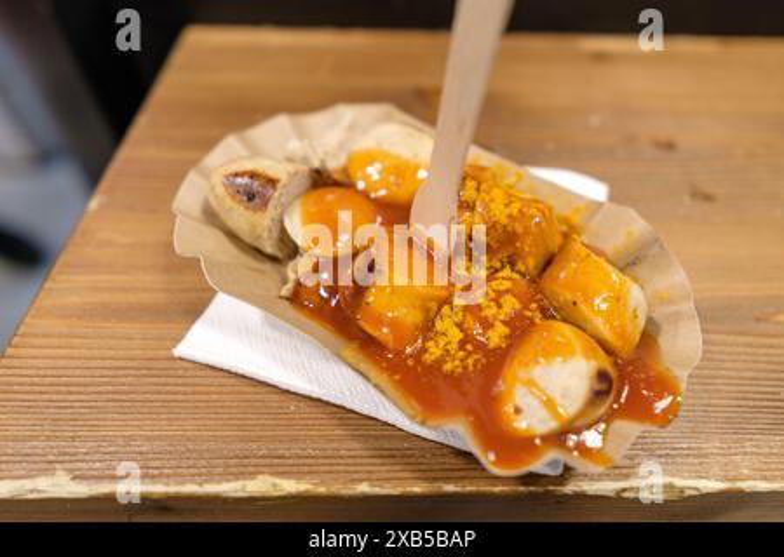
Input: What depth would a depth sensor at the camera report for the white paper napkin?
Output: around 26.8 centimetres
